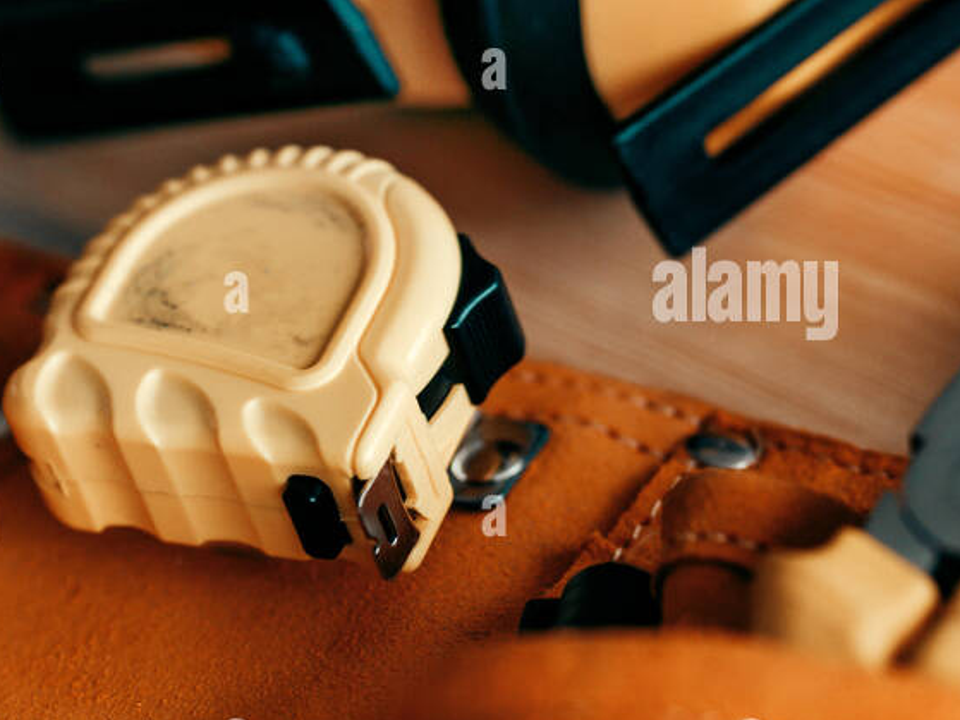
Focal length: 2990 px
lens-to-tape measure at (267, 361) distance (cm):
41.1
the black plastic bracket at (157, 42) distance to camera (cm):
49.6
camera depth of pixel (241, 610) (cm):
42.9
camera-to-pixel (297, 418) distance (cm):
40.6
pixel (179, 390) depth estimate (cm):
41.7
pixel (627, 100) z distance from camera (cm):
46.4
